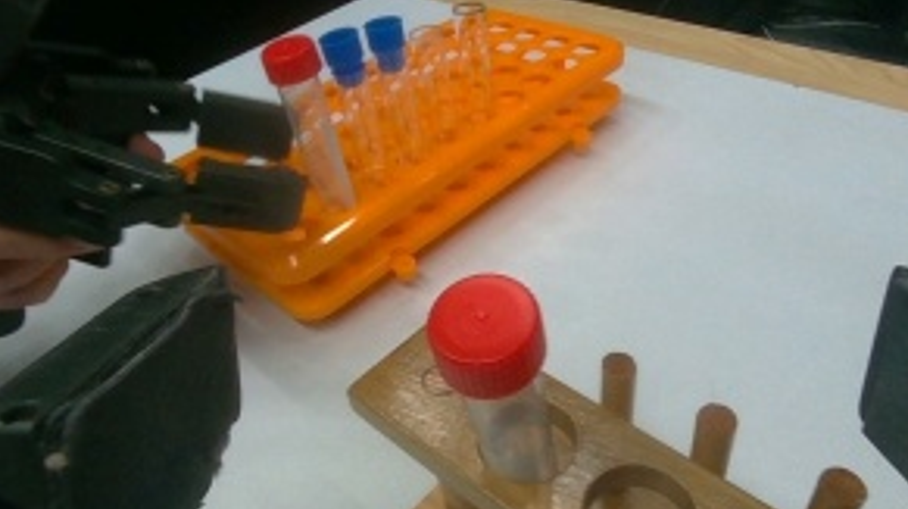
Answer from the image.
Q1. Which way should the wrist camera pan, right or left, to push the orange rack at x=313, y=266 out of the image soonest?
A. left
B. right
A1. B

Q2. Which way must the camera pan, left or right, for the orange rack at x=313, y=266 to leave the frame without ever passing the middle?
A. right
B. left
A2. A

